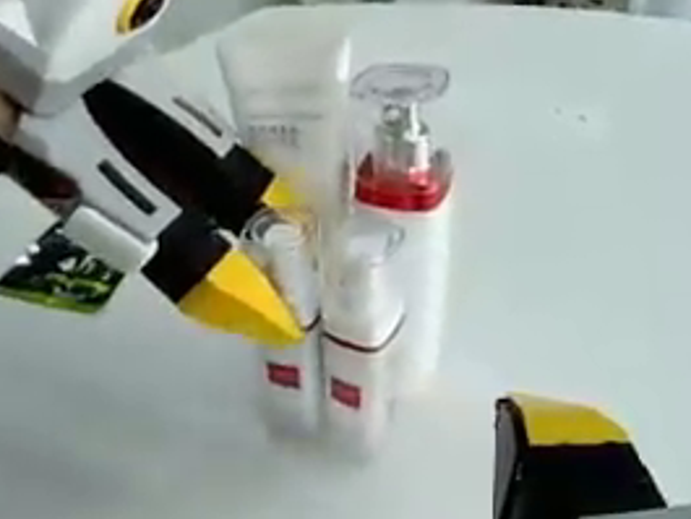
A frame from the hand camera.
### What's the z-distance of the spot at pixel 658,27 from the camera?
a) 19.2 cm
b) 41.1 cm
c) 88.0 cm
c) 88.0 cm

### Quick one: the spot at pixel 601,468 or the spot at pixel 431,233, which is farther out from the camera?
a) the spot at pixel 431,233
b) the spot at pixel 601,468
a) the spot at pixel 431,233

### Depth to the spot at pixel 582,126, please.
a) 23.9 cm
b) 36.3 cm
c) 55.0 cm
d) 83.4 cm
c) 55.0 cm

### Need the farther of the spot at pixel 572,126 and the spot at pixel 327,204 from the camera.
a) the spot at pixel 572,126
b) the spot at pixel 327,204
a) the spot at pixel 572,126

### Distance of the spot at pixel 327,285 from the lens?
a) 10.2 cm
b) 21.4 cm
b) 21.4 cm

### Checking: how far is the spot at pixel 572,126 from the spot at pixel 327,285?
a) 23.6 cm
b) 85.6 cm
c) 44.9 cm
c) 44.9 cm

